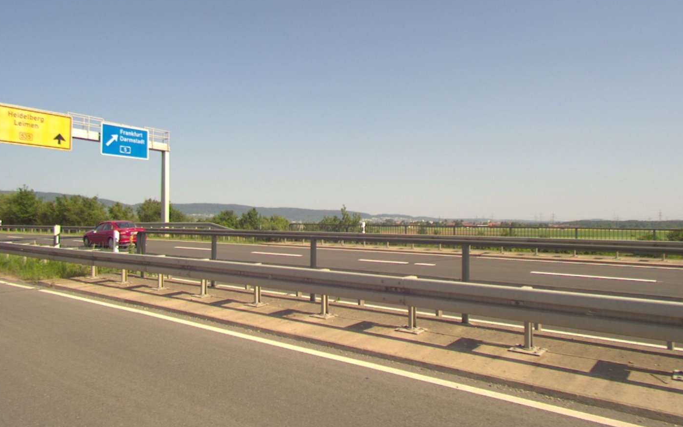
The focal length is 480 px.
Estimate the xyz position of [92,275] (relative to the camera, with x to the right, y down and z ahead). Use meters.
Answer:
(-5.48, 1.31, 10.46)

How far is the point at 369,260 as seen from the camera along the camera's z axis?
18411 mm

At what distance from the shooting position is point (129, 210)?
5008cm

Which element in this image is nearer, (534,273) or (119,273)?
(119,273)

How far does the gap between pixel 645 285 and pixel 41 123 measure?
102 ft

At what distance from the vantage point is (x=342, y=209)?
109 feet

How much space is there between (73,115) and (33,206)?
37.2 m

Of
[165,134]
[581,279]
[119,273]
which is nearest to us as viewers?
[119,273]

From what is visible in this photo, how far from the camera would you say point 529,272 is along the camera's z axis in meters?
14.2

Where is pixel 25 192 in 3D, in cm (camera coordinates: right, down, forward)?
(-3908, -255, 5830)

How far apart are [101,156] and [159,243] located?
1140 cm

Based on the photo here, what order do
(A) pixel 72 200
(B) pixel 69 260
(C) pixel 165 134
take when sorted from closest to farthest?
(B) pixel 69 260
(C) pixel 165 134
(A) pixel 72 200

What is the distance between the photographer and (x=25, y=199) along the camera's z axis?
58.4 metres

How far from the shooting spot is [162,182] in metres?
35.8

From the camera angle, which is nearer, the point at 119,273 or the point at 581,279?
the point at 119,273

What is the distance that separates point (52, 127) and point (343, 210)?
62.3ft

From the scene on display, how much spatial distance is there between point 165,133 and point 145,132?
76.6 inches

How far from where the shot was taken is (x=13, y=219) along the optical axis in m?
57.8

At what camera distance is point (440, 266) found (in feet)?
53.3

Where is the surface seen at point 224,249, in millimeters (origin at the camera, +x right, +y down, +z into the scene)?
(-5941, 1779, 24469)

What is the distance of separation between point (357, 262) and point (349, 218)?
622 inches

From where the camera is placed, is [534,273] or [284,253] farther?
[284,253]

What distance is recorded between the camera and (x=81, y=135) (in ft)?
99.6
